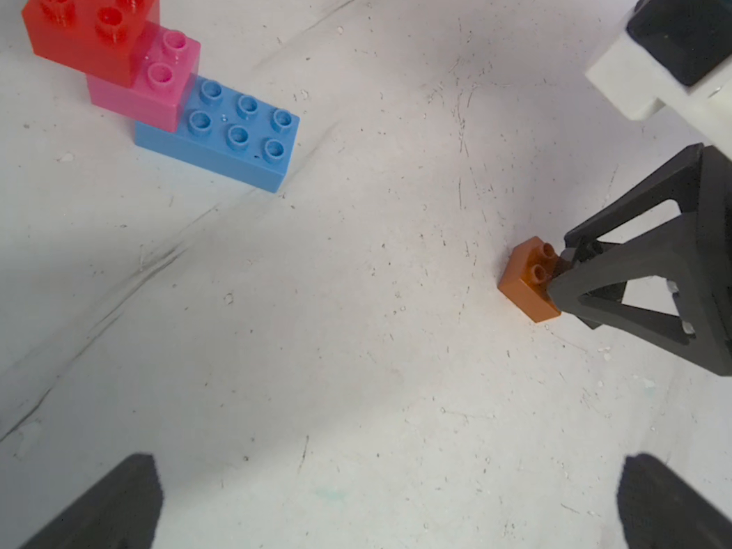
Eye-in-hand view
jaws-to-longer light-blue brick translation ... 71 millimeters left, then 23 millimeters up, then 130 millimeters forward
